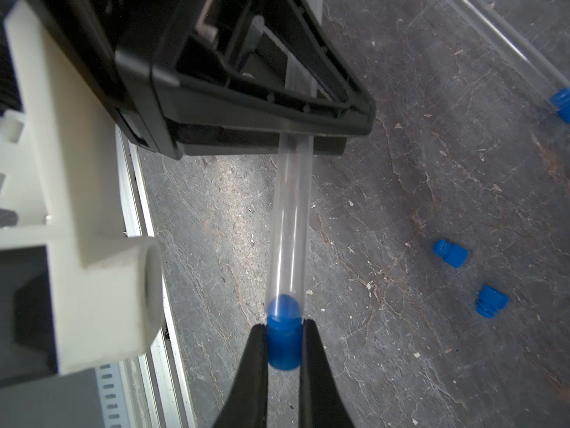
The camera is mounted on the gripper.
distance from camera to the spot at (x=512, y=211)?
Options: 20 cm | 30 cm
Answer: 20 cm
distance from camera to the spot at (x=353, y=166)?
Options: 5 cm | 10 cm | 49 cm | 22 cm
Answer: 22 cm
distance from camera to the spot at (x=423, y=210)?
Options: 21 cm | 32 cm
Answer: 21 cm
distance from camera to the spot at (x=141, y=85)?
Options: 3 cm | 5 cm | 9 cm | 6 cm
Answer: 6 cm
